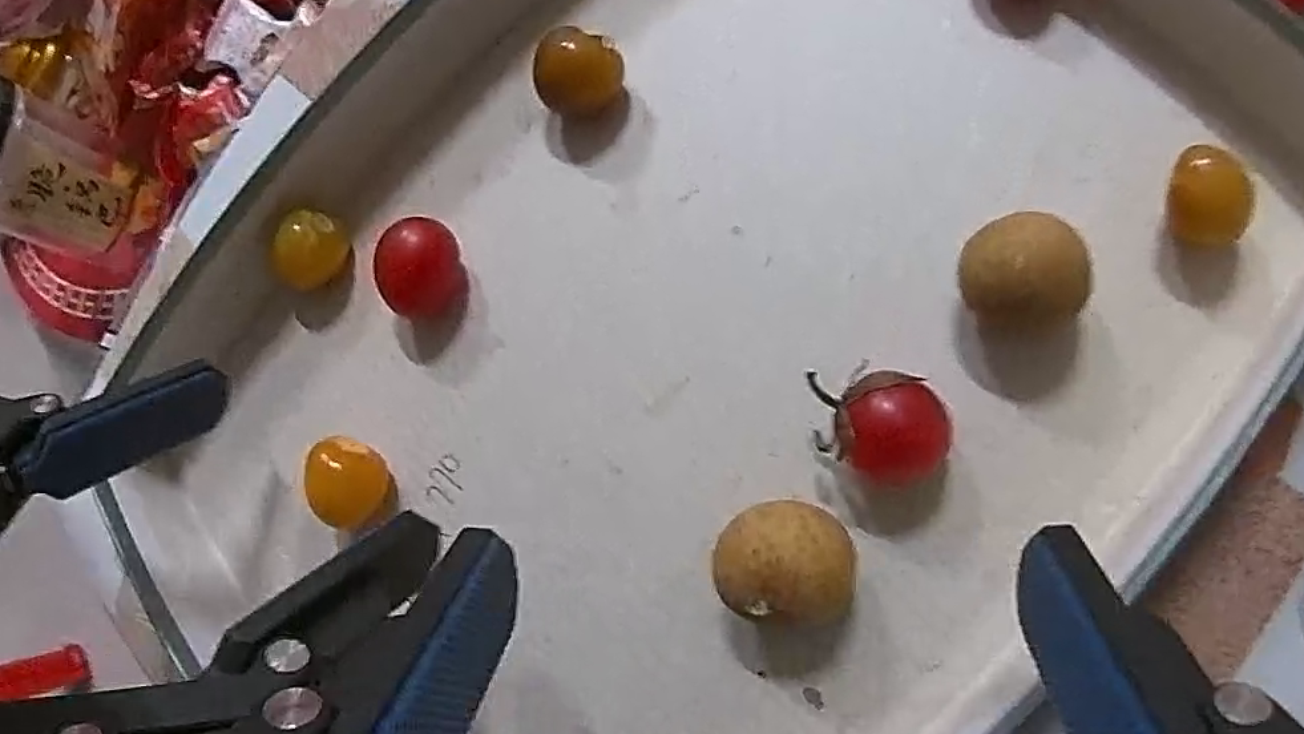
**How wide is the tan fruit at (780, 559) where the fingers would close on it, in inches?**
1.1 in

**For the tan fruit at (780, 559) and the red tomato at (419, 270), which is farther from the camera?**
The red tomato

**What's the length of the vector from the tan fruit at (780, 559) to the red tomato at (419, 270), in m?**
0.106 m

